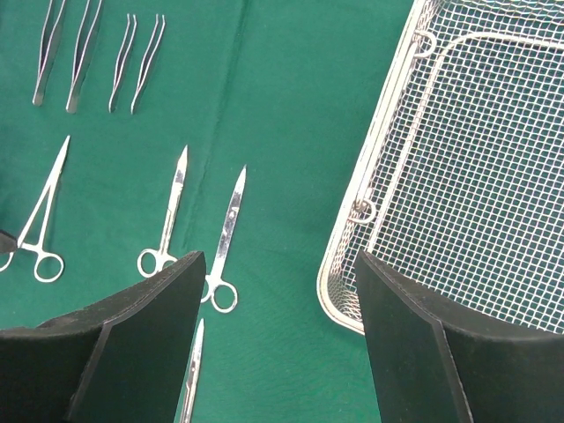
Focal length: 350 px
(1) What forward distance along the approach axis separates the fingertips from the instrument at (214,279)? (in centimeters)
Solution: about 7.9 cm
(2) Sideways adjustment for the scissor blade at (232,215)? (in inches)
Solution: left: 1.8 in
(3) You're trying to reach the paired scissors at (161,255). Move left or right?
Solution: left
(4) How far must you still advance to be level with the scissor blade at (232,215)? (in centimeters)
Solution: about 12.2 cm
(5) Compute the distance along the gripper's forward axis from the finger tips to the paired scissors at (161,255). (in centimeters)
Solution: about 10.6 cm
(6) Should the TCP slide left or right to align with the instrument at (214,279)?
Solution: left
